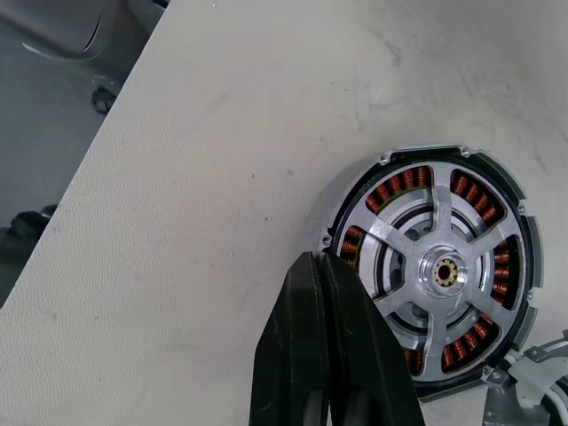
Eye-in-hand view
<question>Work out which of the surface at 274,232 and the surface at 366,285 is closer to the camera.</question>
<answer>surface at 366,285</answer>
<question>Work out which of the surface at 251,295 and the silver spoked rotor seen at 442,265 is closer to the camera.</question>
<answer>silver spoked rotor seen at 442,265</answer>
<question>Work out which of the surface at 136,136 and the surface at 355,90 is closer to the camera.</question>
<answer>surface at 136,136</answer>
